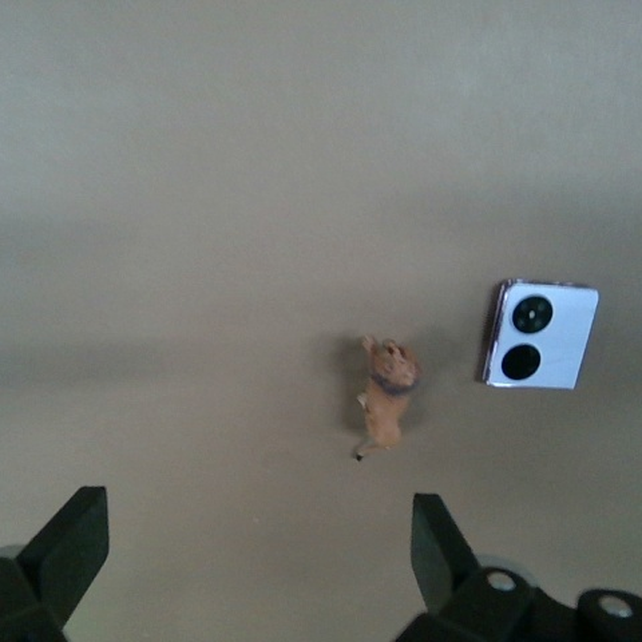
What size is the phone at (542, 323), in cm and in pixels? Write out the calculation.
Physical span ≈ 8.6 cm
Endpoints: (530, 387), (551, 282)
Apparent span = √((551 − 530)² + (387 − 282)²) = 107 px
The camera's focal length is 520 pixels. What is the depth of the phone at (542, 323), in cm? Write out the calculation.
Distance = focal length × physical span ÷ apparent span = 520 × 8.6 ÷ 107 = 41.8 cm
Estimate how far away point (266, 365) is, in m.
0.415
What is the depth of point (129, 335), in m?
0.401
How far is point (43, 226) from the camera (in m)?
0.372
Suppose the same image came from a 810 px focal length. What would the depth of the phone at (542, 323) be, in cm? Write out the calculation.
Distance = focal length × physical span ÷ apparent span = 810 × 8.6 ÷ 107 = 65.1 cm
